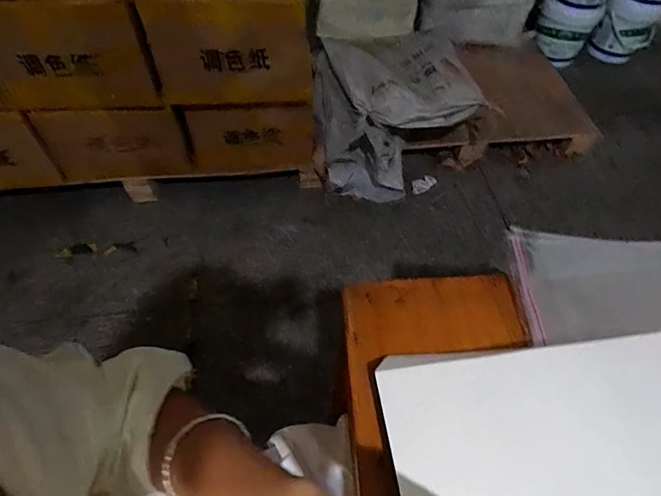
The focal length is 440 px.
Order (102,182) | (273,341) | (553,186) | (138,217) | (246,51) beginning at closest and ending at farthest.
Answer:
(246,51)
(273,341)
(102,182)
(138,217)
(553,186)

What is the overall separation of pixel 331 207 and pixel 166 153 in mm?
571

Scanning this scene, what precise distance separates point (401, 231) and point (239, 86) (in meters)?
0.776

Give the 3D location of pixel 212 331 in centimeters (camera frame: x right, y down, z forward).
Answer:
(-33.9, 23.9, 126.7)

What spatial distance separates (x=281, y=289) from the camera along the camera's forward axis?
132.2 centimetres

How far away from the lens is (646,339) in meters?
0.382

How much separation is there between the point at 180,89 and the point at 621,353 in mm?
1142

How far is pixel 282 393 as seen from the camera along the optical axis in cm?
124.8

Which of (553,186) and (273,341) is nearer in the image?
(273,341)

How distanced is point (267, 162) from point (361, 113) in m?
0.344

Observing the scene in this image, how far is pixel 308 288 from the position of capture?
51.85 inches

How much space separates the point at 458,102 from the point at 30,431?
4.473ft

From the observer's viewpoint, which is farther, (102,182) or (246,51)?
(102,182)

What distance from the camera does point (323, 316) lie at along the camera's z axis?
1275 millimetres

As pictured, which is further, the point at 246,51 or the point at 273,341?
the point at 273,341

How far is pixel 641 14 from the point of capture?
1.929 meters

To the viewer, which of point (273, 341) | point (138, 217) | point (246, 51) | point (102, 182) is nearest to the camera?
point (246, 51)

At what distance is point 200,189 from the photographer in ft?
4.911

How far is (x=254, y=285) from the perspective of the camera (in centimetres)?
133.6

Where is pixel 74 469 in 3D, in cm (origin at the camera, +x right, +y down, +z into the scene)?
(-15.6, 13.4, 26.8)

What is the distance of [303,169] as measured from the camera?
1.453 metres

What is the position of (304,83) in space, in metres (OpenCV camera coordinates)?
(-0.077, -0.491, 1.320)

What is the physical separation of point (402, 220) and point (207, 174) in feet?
2.319
